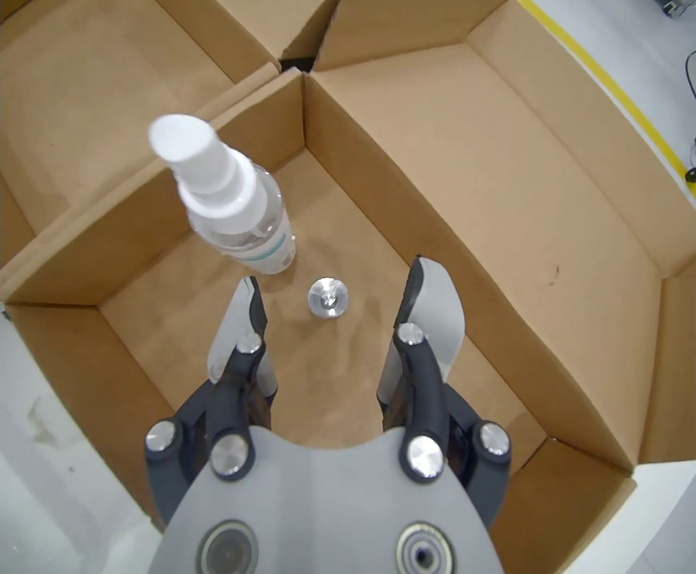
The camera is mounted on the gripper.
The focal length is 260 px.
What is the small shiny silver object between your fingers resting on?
It is resting on the brown bottom of an open box.
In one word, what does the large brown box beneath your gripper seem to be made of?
Cardboard
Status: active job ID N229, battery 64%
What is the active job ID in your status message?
The active job ID is N229.
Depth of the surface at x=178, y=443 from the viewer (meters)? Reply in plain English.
About 0.065 m.
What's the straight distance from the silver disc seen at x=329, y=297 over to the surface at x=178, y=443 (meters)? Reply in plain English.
Around 0.140 m.
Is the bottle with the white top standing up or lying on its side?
The bottle is standing upright.
